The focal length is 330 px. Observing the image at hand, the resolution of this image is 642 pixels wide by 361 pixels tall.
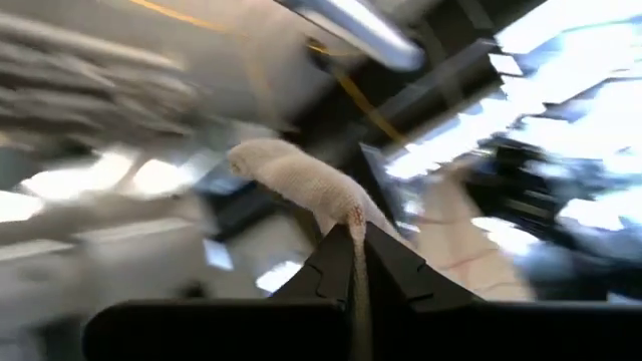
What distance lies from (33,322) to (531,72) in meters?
5.37

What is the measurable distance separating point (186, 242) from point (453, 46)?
12.488 ft

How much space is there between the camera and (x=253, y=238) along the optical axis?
420.5 cm

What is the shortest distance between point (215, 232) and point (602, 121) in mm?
4182

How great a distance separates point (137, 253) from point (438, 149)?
3.69 metres

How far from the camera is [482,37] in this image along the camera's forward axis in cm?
293.3

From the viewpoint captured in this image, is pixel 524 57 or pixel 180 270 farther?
pixel 180 270

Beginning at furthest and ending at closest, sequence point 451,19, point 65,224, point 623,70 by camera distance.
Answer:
1. point 65,224
2. point 451,19
3. point 623,70

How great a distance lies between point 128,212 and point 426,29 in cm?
403.5

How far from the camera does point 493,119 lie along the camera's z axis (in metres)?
2.93

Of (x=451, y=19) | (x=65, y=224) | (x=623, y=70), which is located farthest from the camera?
(x=65, y=224)

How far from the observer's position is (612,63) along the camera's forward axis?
246.1 cm

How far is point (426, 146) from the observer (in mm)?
3197

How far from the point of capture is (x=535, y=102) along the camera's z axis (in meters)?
2.73

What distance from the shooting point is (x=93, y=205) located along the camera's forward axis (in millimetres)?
3897

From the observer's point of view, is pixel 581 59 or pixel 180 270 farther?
pixel 180 270

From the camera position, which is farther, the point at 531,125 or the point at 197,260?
the point at 197,260

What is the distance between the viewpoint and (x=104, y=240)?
3821mm

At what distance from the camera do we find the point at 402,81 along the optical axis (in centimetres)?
325.4

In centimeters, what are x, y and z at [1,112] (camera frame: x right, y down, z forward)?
(-228.1, -50.2, 227.8)

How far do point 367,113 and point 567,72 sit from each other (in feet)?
5.69

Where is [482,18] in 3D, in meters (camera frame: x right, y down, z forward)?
(1.438, -1.505, 2.927)

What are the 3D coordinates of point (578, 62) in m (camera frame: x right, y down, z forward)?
(2.033, -0.969, 2.567)
